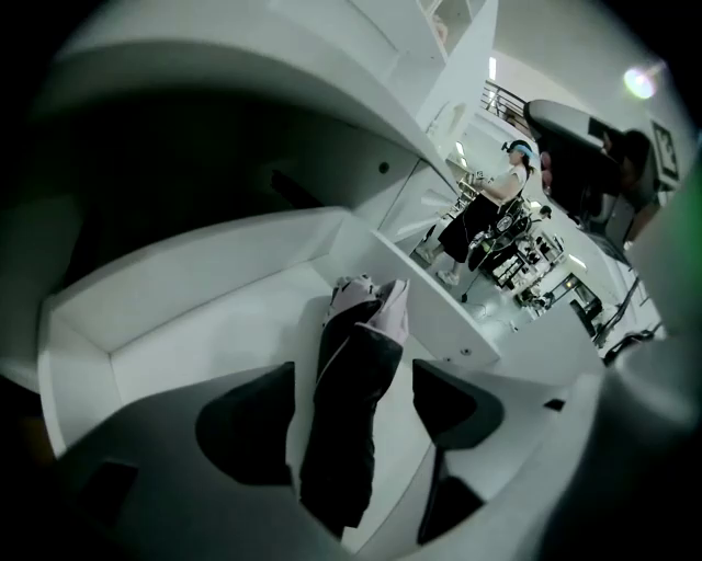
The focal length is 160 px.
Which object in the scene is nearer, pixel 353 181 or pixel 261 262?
pixel 261 262

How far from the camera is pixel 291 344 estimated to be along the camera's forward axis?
0.524 ft

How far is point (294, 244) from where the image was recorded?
0.198 metres

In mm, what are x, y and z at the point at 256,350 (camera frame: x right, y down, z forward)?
(-95, 68, 143)

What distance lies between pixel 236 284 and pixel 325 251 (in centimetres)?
13.7

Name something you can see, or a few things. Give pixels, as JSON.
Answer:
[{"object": "umbrella", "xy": [351, 405]}]

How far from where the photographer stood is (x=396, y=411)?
14.7 centimetres

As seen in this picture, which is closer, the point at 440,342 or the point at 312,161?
the point at 440,342

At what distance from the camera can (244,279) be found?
0.571 feet

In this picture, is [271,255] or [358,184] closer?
[271,255]

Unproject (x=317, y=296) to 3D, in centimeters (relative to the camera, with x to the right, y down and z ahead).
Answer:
(-4.5, 1.9, 21.0)

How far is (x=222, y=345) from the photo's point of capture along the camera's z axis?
131 millimetres

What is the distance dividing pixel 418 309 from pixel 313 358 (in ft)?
0.466

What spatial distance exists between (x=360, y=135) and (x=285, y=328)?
265 mm

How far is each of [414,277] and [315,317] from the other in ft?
0.422

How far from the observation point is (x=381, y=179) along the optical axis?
0.199m

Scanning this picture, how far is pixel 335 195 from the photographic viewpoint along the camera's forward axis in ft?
0.810

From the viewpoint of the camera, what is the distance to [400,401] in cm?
15.6
